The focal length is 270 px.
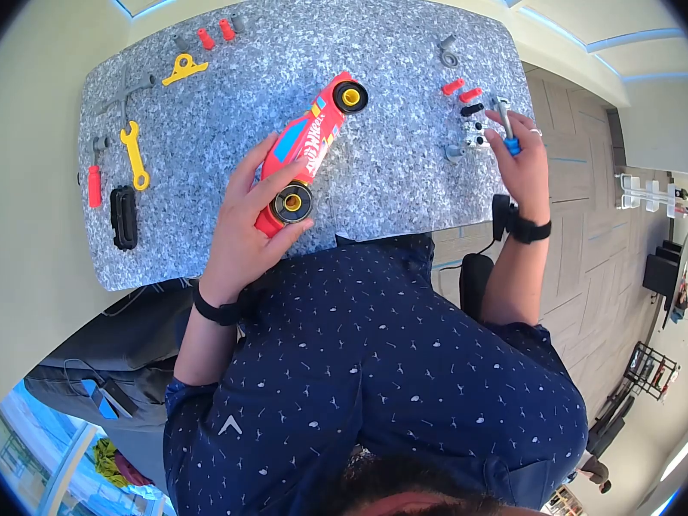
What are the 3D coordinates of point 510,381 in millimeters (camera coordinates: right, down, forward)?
(148, 110, 182)

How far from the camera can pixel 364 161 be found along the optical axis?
0.404 m

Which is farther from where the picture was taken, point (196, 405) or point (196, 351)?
point (196, 351)

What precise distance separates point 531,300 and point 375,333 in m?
0.282

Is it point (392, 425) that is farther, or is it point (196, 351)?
point (196, 351)

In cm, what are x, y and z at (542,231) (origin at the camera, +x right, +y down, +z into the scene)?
(28.0, -3.7, 29.5)

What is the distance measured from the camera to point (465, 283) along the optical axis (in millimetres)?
478

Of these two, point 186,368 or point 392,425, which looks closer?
point 392,425

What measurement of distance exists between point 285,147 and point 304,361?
8.97 inches

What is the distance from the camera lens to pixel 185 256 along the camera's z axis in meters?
0.389

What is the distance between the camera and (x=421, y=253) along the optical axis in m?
0.542

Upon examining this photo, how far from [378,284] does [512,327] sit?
0.237 m

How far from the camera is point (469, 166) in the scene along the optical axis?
1.418 ft

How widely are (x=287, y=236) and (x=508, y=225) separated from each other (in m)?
0.316

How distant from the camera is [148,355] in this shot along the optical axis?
0.538 m

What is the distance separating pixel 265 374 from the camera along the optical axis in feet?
0.701

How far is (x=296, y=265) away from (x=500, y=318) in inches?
13.36

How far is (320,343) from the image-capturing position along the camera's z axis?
0.782 ft

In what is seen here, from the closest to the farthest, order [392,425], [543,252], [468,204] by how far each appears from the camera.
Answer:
[392,425], [543,252], [468,204]

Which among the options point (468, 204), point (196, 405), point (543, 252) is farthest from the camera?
point (468, 204)

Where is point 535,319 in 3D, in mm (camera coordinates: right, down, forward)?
(316, 102, 344)

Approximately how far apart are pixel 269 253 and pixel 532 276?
370mm

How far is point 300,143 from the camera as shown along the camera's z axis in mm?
276
